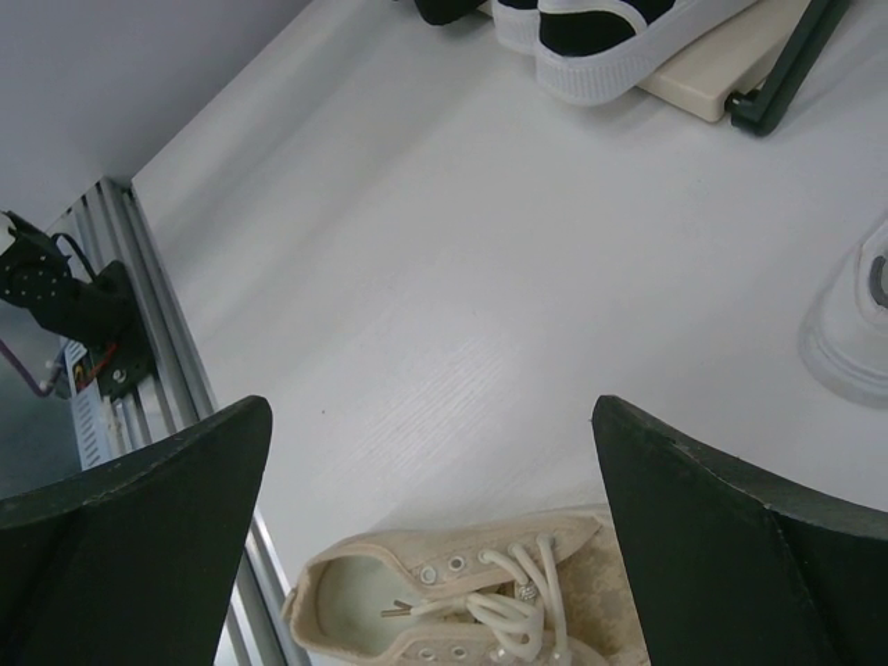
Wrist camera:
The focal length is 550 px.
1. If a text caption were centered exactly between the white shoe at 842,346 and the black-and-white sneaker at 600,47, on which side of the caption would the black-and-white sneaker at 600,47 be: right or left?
Left
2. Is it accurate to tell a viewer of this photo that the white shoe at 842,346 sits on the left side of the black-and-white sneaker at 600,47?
No
